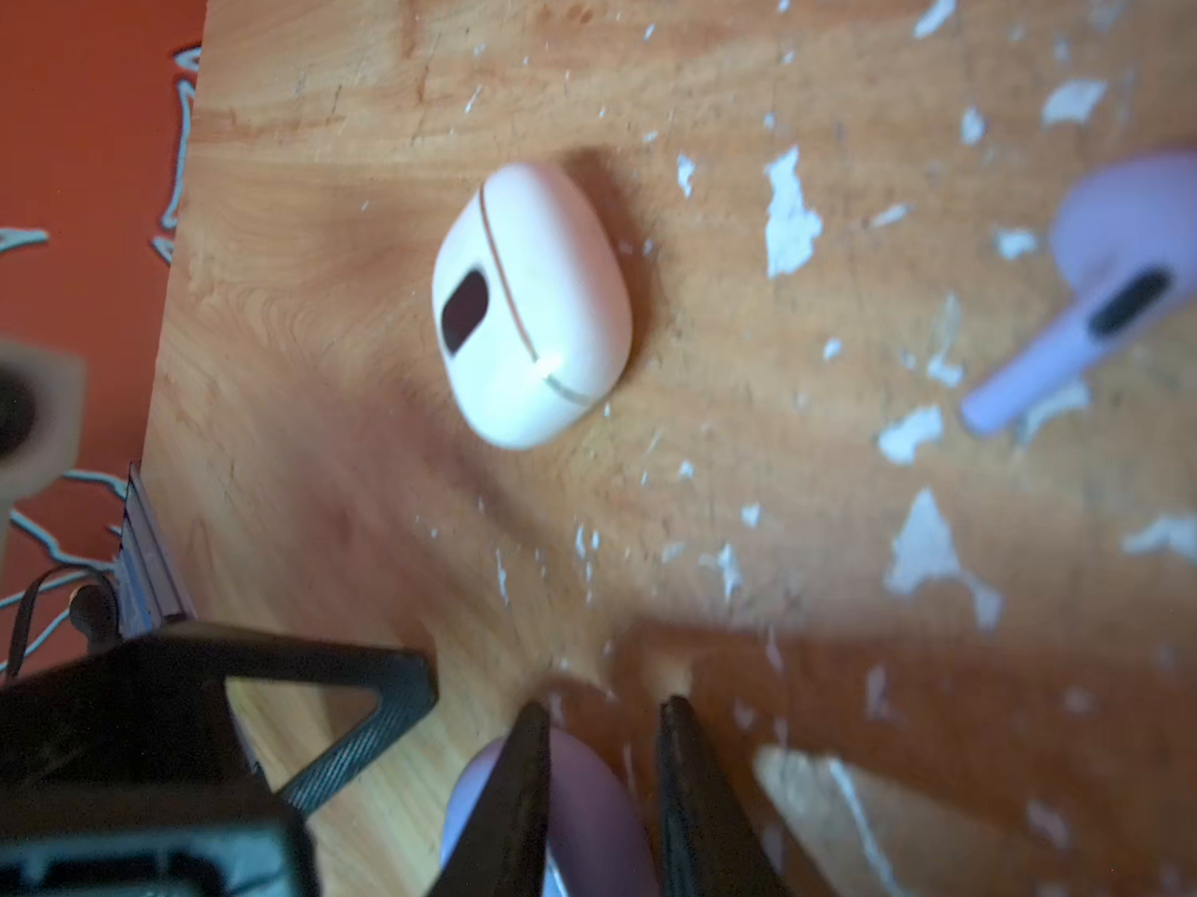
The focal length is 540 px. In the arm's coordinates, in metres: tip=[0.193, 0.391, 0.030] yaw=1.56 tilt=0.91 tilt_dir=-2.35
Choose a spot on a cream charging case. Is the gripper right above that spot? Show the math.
Cream charging case: pixel (531, 304)
Spot straight below the gripper: (646, 702)
Offset right in the picture ~ -0.007 m
Offset up in the picture ~ 0.070 m
Picture right, in the arm's axes = (cos(yaw), sin(yaw)) = (cos(1.56), sin(1.56)) = (0.011, 1.000)
Picture up, in the arm's axes = (-sin(yaw), cos(yaw)) = (-1.000, 0.011)
Move = offset right * picture right + offset up * picture up = -0.007 * (0.011, 1.000) + 0.070 * (-1.000, 0.011) = (-0.070, -0.006) m
Target = tip + move = (0.193, 0.391) + (-0.070, -0.006) = (0.123, 0.385) m
Distance to move = sqrt((-0.070)**2 + (-0.006)**2) = 0.070 m
Lined up (within 0.02 m)? 0.070 >= 0.02, so no
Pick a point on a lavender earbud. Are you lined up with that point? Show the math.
Lavender earbud: pixel (1163, 221)
Spot straight below the gripper: (646, 702)
Offset right in the picture ~ 0.074 m
Offset up in the picture ~ 0.064 m
Picture right, in the arm's axes = (cos(yaw), sin(yaw)) = (cos(1.56), sin(1.56)) = (0.011, 1.000)
Picture up, in the arm's axes = (-sin(yaw), cos(yaw)) = (-1.000, 0.011)
Move = offset right * picture right + offset up * picture up = 0.074 * (0.011, 1.000) + 0.064 * (-1.000, 0.011) = (-0.063, 0.075) m
Target = tip + move = (0.193, 0.391) + (-0.063, 0.075) = (0.130, 0.466) m
Distance to move = sqrt((-0.063)**2 + 0.075**2) = 0.098 m
Lined up (within 0.02 m)? 0.098 >= 0.02, so no
